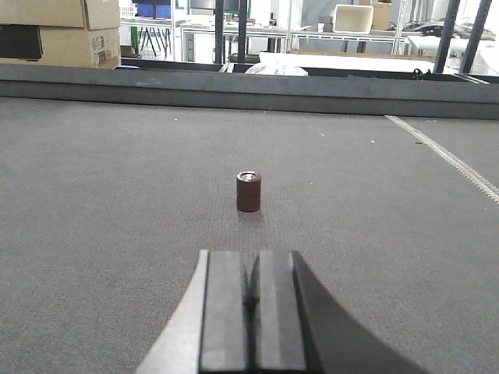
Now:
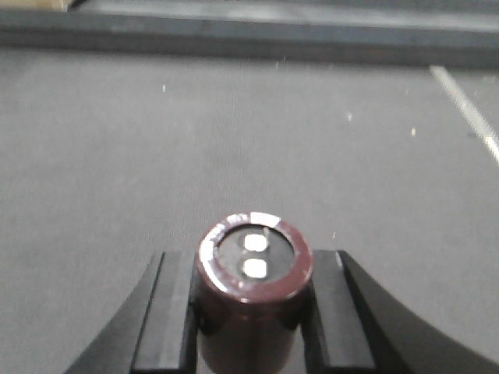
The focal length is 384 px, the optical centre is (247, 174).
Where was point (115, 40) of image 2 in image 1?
[137, 94]
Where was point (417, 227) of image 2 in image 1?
[377, 182]
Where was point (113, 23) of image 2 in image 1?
[137, 81]
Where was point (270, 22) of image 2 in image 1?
[257, 79]
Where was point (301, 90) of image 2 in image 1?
[283, 122]
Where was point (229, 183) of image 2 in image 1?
[228, 160]
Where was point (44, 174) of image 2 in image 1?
[82, 153]
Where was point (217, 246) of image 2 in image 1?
moved
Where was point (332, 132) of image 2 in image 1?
[309, 140]
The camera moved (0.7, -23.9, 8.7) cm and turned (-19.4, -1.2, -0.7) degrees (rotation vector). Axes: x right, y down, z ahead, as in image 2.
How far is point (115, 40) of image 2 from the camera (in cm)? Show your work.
Same point in image 1: (137, 94)
Lens distortion: small
Without the rotation = (137, 94) rotated by (19.4, 1.2, 0.7) degrees = (133, -59)
Shift in y = -59 - 40 = -99 px
Pixels from centre = -59 - 174 = -233 px
Depth = (focal length * move down - pixels from centre * move ahead) / shift = (384 * (-23.9) - (-233) * 8.7) / (-99) = (-9177.6 - (-2027.1)) / (-99) = -7150.5 / (-99) = 72.2 cm
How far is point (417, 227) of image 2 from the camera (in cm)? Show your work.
Same point in image 1: (377, 182)
Lens distortion: small
Without the rotation = (377, 182) rotated by (19.4, 1.2, 0.7) degrees = (394, 49)
Shift in y = 49 - 227 = -178 px
Pixels from centre = 49 - 174 = -125 px
Depth = (focal length * move down - pixels from centre * move ahead) / shift = (384 * (-23.9) - (-125) * 8.7) / (-178) = (-9177.6 - (-1087.5)) / (-178) = -8090.1 / (-178) = 45.5 cm
